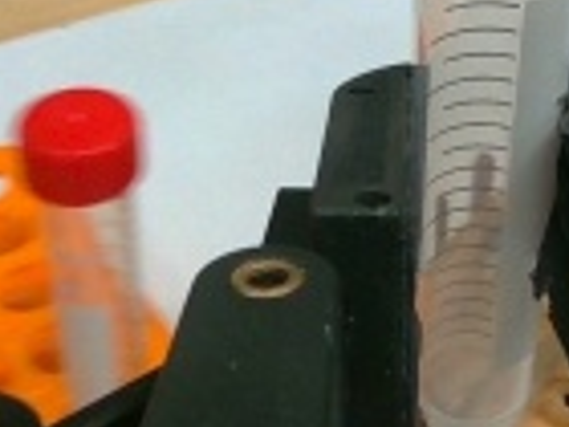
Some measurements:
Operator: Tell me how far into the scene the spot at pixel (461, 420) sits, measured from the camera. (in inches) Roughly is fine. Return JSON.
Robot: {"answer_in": 4}
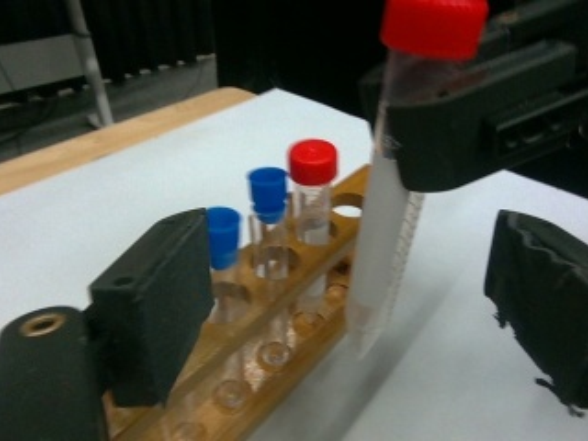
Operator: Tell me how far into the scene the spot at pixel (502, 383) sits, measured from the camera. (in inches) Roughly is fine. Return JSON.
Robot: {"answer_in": 9}
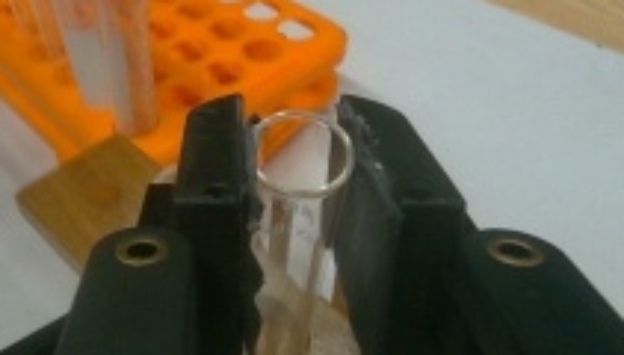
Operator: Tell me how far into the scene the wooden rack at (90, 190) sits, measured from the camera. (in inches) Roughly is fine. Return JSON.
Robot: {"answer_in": 7}
